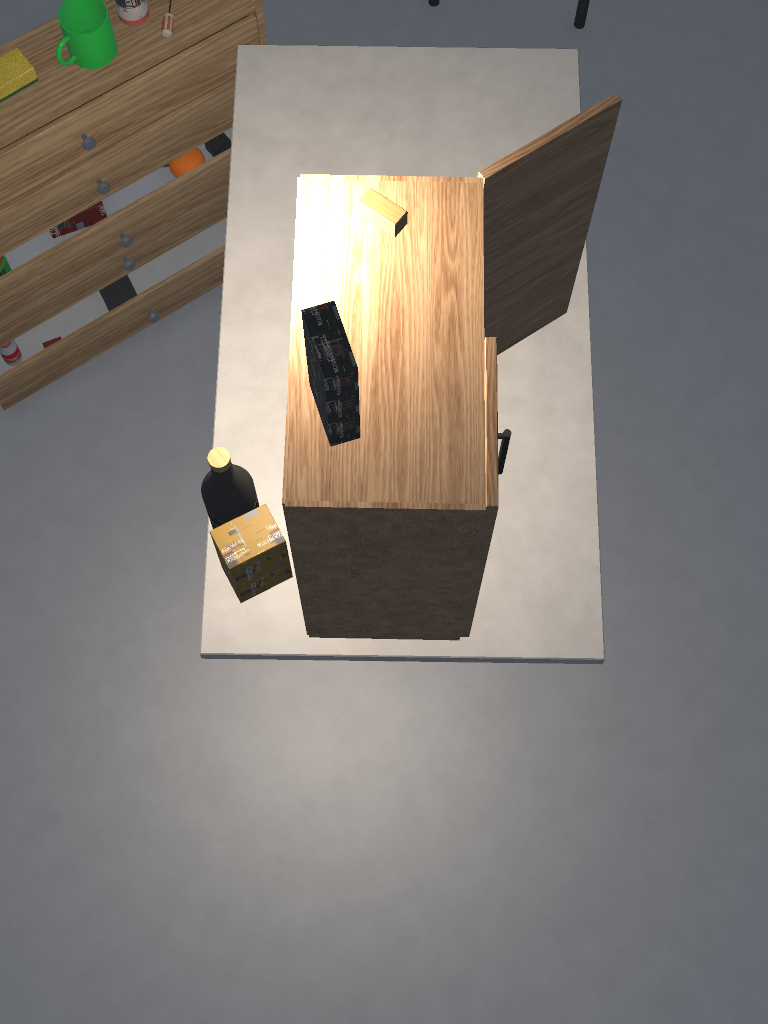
From where this photo was taken, how far away is the box @ (x=252, y=553)? In meters, please. Roughly is fine. about 1.9 m
Would you say the block @ (x=382, y=212) sits under 3 m away from the camera? yes
Can you tell how far the spot at (x=571, y=304) is from the camera? In meters, please. Roughly is fine. about 2.3 m
Relative to the camera, is the spot at (x=334, y=447) farther off than the spot at (x=263, y=908)? no
For this photo, is the spot at (x=313, y=573) or the spot at (x=401, y=875) closer to the camera? the spot at (x=313, y=573)
Estimate the real-world distance between the box @ (x=252, y=553) and the block @ (x=382, y=212). In meters, please. Roughly is fine. about 0.5 m
